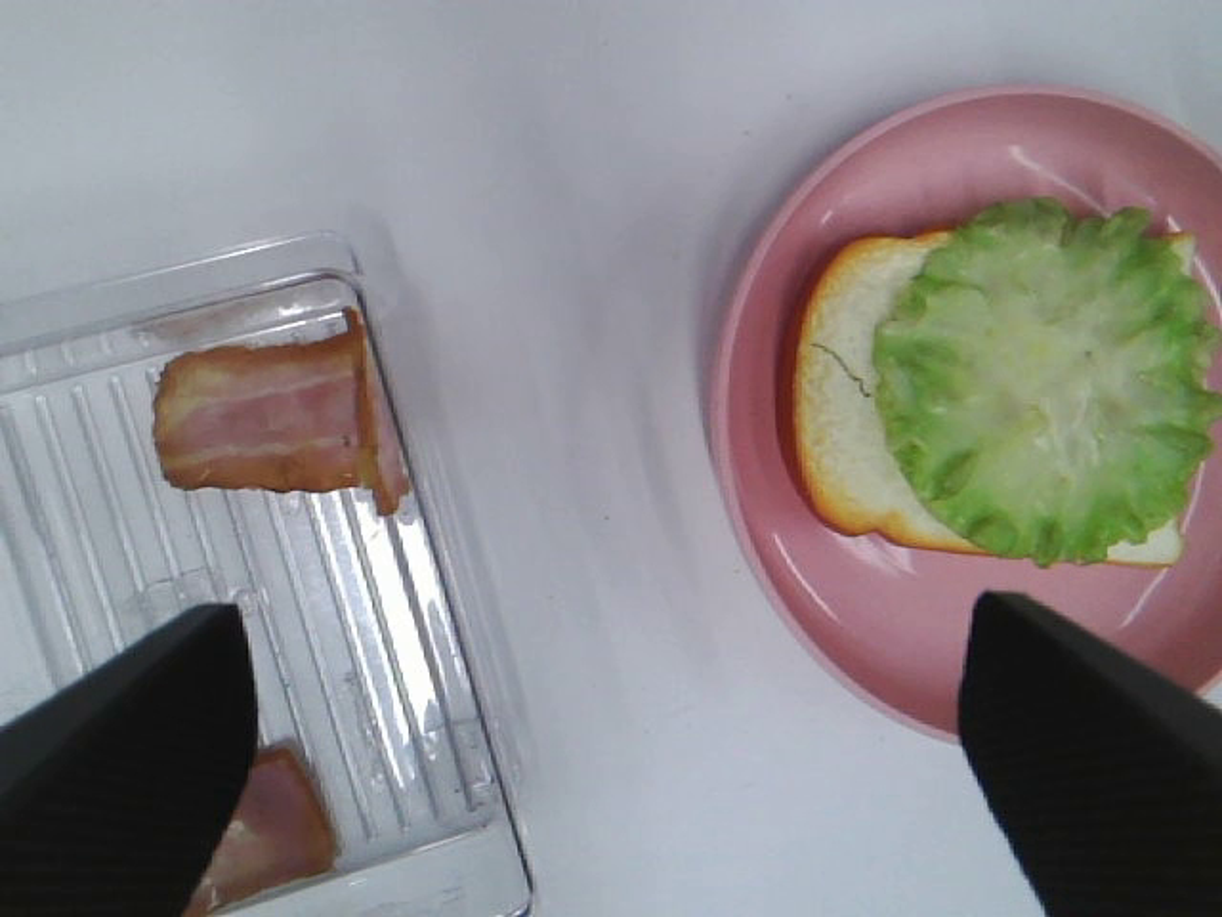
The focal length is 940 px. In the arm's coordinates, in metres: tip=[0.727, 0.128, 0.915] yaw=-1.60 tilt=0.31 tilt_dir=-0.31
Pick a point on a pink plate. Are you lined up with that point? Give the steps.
Pink plate: at (881, 610)
Where the gripper would land: (543, 476)
Gap right in the picture ≈ 0.113 m
Gap up in the picture ≈ -0.044 m
Picture right, in the arm's axes = (cos(yaw), sin(yaw)) = (cos(-1.60), sin(-1.60)) = (-0.029, -1.000)
Picture up, in the arm's axes = (-sin(yaw), cos(yaw)) = (1.000, -0.029)
Move = gap right * picture right + gap up * picture up = 0.113 * (-0.029, -1.000) + (-0.044) * (1.000, -0.029) = (-0.047, -0.112) m
Goal = tip + move = (0.727, 0.128) + (-0.047, -0.112) = (0.680, 0.016) m
Length of the move = sqrt((-0.047)^2 + (-0.112)^2) = 0.121 m
Lined up (within 0.02 m)? 0.121 >= 0.02, so no
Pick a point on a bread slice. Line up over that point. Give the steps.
Bread slice: at (860, 491)
Where the gripper would land: (543, 476)
Gap right in the picture ≈ 0.098 m
Gap up in the picture ≈ -0.001 m
Picture right, in the arm's axes = (cos(yaw), sin(yaw)) = (cos(-1.60), sin(-1.60)) = (-0.029, -1.000)
Picture up, in the arm's axes = (-sin(yaw), cos(yaw)) = (1.000, -0.029)
Move = gap right * picture right + gap up * picture up = 0.098 * (-0.029, -1.000) + (-0.001) * (1.000, -0.029) = (-0.004, -0.098) m
Goal = tip + move = (0.727, 0.128) + (-0.004, -0.098) = (0.723, 0.030) m
Length of the move = sqrt((-0.004)^2 + (-0.098)^2) = 0.098 m
Lined up before moving (within 0.02 m)? 0.098 >= 0.02, so no
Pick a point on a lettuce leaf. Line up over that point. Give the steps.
Lettuce leaf: at (1045, 348)
Where the gripper would land: (543, 476)
Gap right in the picture ≈ 0.155 m
Gap up in the picture ≈ 0.045 m
Picture right, in the arm's axes = (cos(yaw), sin(yaw)) = (cos(-1.60), sin(-1.60)) = (-0.029, -1.000)
Picture up, in the arm's axes = (-sin(yaw), cos(yaw)) = (1.000, -0.029)
Move = gap right * picture right + gap up * picture up = 0.155 * (-0.029, -1.000) + 0.045 * (1.000, -0.029) = (0.041, -0.156) m
Goal = tip + move = (0.727, 0.128) + (0.041, -0.156) = (0.768, -0.028) m
Length of the move = sqrt(0.041^2 + (-0.156)^2) = 0.161 m
Lined up before moving (within 0.02 m)? 0.161 >= 0.02, so no
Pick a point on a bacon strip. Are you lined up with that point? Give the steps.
Bacon strip: at (287, 415)
Where the gripper would land: (543, 476)
Gap right in the picture ≈ -0.079 m
Gap up in the picture ≈ 0.020 m
Picture right, in the arm's axes = (cos(yaw), sin(yaw)) = (cos(-1.60), sin(-1.60)) = (-0.029, -1.000)
Picture up, in the arm's axes = (-sin(yaw), cos(yaw)) = (1.000, -0.029)
Move = gap right * picture right + gap up * picture up = -0.079 * (-0.029, -1.000) + 0.020 * (1.000, -0.029) = (0.022, 0.078) m
Goal = tip + move = (0.727, 0.128) + (0.022, 0.078) = (0.749, 0.206) m
Length of the move = sqrt(0.022^2 + 0.078^2) = 0.081 m
Lined up (within 0.02 m)? 0.081 >= 0.02, so no
